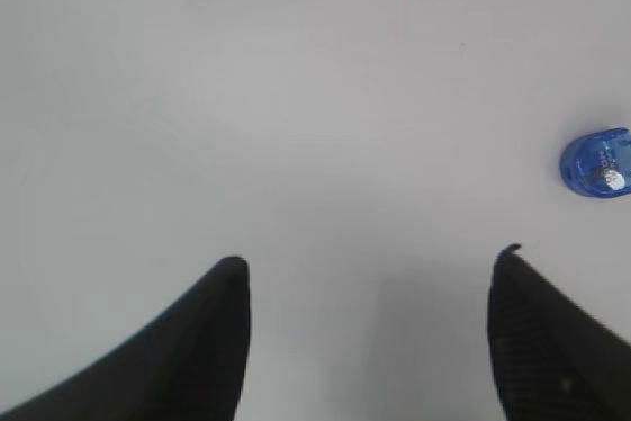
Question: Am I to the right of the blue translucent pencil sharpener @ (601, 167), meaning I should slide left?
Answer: no

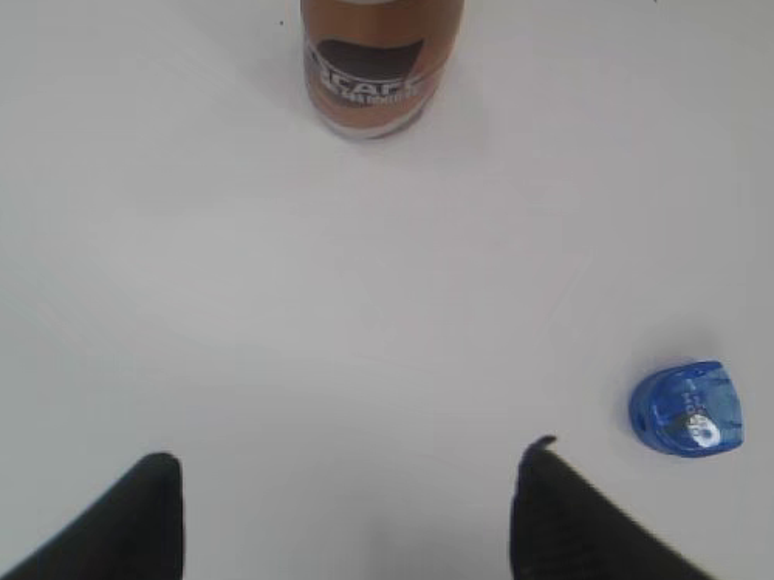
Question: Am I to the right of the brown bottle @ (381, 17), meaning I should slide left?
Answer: no

